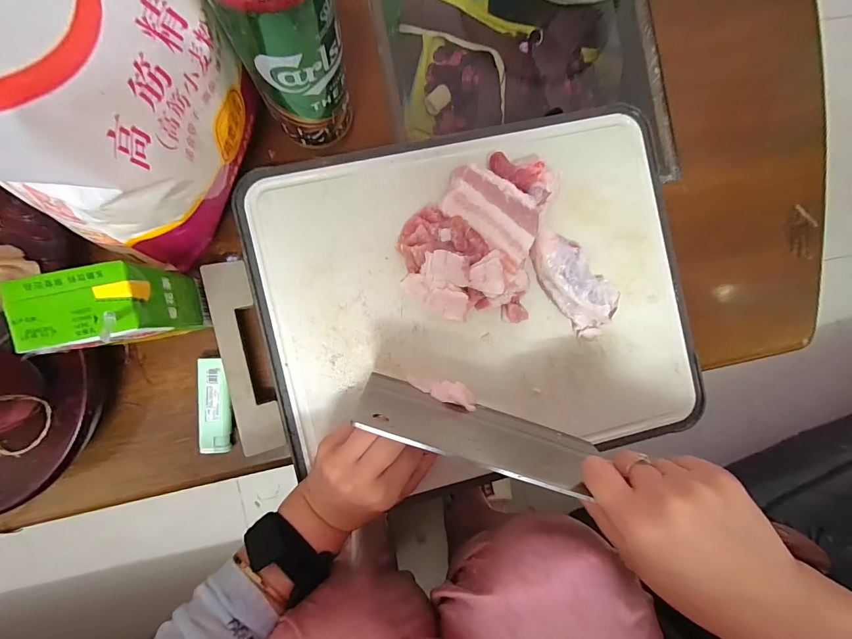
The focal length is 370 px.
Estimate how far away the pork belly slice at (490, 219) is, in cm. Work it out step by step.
Opposite edges: (451, 179), (535, 238)
True size ~ 8.1 cm
Size in pixels = sqrt((535 - 451)**2 + (238 - 179)**2) = 103 px
Distance = focal length * true size / size in pixels = 370 * 8.1 / 103 = 29.1 cm
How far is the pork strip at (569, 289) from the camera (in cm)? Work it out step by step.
Opposite edges: (537, 237), (608, 323)
True size ~ 9.6 cm
Size in pixels = sqrt((608 - 537)**2 + (323 - 237)**2) = 112 px
Distance = focal length * true size / size in pixels = 370 * 9.6 / 112 = 31.7 cm
